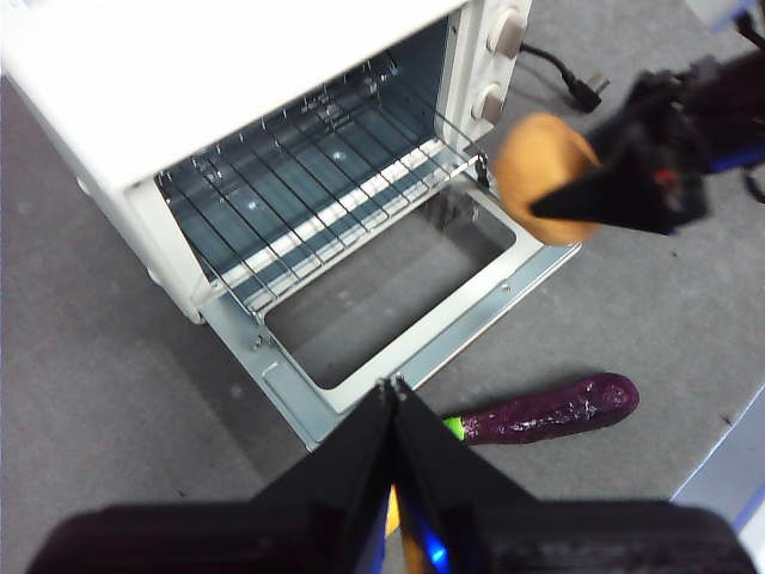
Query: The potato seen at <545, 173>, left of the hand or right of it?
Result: Right.
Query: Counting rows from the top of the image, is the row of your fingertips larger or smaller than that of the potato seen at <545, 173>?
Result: Larger.
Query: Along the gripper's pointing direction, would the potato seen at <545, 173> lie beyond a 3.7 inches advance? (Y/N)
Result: Y.
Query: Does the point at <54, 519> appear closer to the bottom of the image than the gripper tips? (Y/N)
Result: Y.
